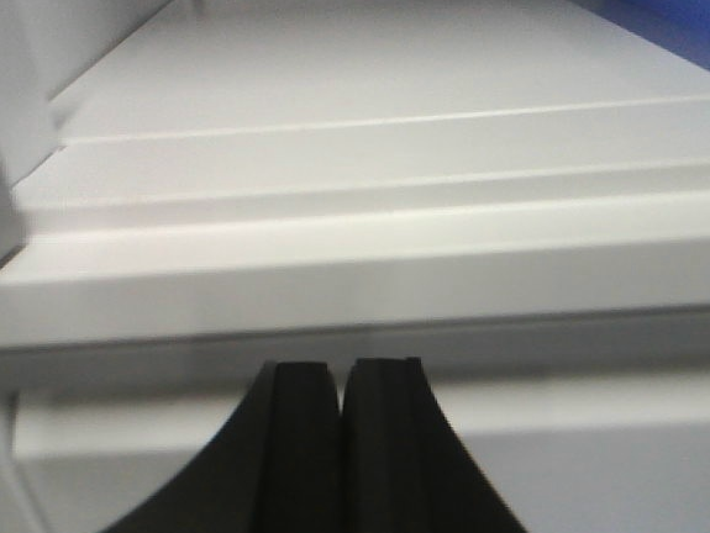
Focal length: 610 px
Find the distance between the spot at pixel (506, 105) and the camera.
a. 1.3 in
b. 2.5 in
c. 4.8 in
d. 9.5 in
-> d.
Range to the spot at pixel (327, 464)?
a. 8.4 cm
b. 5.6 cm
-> a.
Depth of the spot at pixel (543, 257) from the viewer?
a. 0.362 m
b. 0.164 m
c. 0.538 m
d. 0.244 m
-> b.
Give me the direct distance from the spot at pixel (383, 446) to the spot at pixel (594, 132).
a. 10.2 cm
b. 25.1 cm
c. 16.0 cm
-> c.
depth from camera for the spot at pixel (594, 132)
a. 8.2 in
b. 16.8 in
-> a.
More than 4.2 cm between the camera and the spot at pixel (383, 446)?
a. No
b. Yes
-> b.
